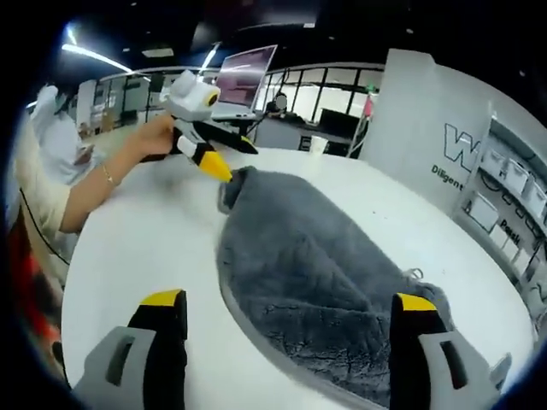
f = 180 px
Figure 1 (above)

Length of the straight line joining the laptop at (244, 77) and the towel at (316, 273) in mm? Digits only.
611

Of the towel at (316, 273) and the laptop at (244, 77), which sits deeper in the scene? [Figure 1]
laptop

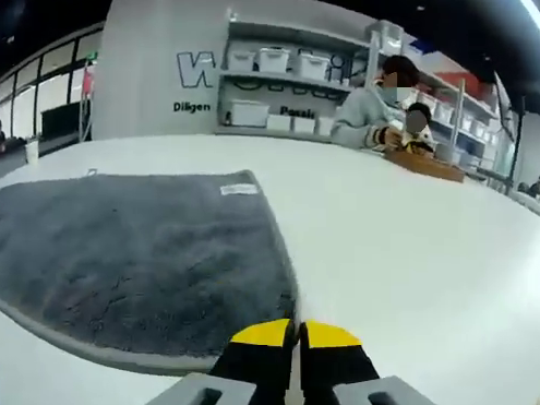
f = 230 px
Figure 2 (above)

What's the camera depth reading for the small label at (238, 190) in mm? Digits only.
329

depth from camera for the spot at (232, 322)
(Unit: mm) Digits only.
120

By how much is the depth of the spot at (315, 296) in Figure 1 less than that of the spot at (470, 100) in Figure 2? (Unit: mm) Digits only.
2074

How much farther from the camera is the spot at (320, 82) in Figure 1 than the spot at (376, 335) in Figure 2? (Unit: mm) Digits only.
3551

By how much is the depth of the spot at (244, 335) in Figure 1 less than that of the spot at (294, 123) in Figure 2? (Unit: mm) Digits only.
2229

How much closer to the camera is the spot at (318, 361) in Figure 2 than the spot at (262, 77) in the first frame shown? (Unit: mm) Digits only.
346

